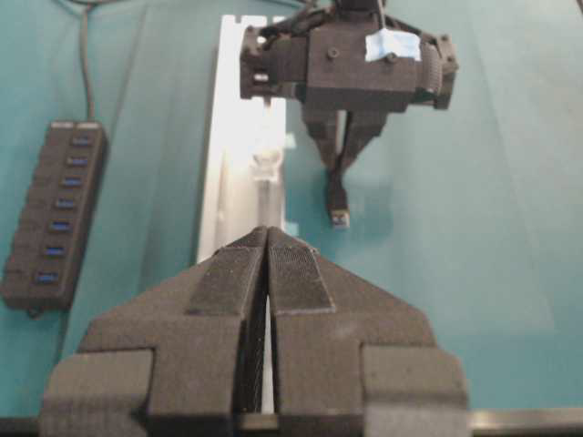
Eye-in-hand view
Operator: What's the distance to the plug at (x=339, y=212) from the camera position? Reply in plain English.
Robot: Relative to the camera, the plug at (x=339, y=212) sits at a depth of 44.5 centimetres.
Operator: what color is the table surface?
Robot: Teal
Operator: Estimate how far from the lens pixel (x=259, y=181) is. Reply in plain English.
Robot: Seen from the camera, pixel (x=259, y=181) lies at a depth of 44.5 centimetres.
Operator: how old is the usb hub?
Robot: Can't tell its age from the photo.
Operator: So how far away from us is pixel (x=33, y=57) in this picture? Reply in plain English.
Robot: The photo places pixel (x=33, y=57) at a depth of 55.3 centimetres.
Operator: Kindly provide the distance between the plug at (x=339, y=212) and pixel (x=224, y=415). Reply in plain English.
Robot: The segment joining the plug at (x=339, y=212) and pixel (x=224, y=415) has a length of 37.8 centimetres.
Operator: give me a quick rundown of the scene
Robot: Wrist view over a teal work surface, with dark gripper fingers in the foreground. Another dark gripper at the top is over a small black USB connector, next to a long pale strip. A multi-port USB hub with a cable sits on the left.
